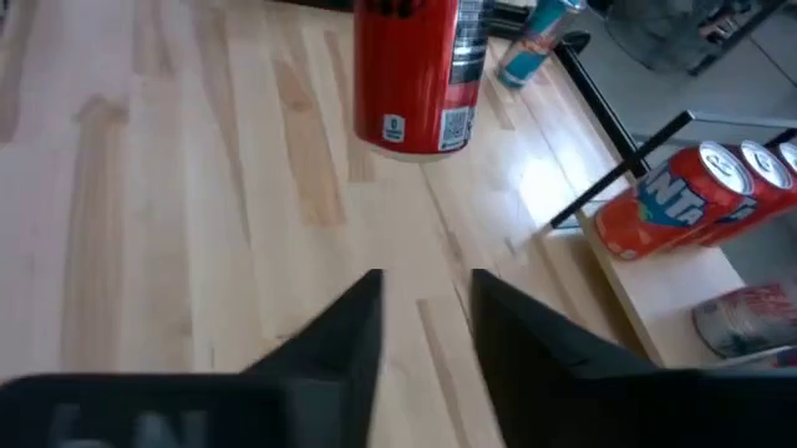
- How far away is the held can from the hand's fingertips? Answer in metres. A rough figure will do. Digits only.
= 0.11
